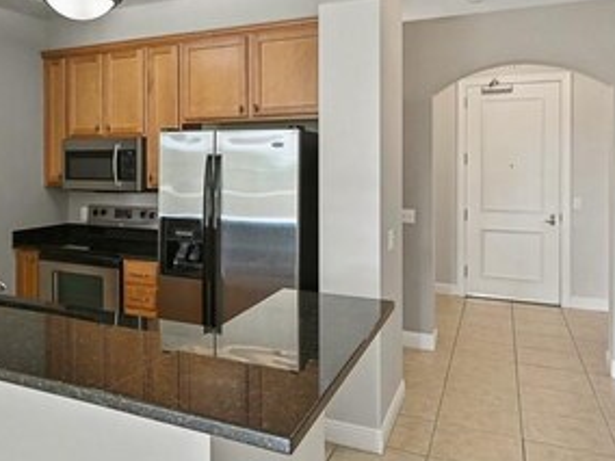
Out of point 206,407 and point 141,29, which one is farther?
point 141,29

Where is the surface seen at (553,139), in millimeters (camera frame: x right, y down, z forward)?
(2456, -991, 6505)

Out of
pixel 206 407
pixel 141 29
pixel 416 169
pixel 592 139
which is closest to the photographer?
pixel 206 407

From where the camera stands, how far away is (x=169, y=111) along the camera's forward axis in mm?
4036

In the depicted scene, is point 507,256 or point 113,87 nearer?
point 113,87

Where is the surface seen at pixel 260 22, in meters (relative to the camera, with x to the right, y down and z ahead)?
(-0.33, -1.42, 3.81)

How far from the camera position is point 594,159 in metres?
6.42

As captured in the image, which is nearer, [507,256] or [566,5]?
[566,5]

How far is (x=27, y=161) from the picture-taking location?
14.1 feet

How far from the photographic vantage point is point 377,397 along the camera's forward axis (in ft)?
10.7

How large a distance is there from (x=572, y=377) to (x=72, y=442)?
3981 mm

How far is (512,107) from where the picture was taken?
6.61 m

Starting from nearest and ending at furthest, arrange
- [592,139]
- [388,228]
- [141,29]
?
1. [388,228]
2. [141,29]
3. [592,139]

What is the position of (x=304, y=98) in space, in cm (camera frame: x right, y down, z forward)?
(-4, -87, 373)

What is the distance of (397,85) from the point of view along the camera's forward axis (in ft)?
11.8

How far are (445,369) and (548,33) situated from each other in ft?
8.29

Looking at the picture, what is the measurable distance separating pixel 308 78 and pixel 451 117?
343 centimetres

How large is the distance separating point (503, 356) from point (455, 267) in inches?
84.2

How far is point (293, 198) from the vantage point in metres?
3.24

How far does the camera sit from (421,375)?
4436 mm

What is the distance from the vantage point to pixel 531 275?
6739mm

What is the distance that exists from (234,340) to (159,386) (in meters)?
0.37

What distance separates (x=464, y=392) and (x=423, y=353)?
2.51ft
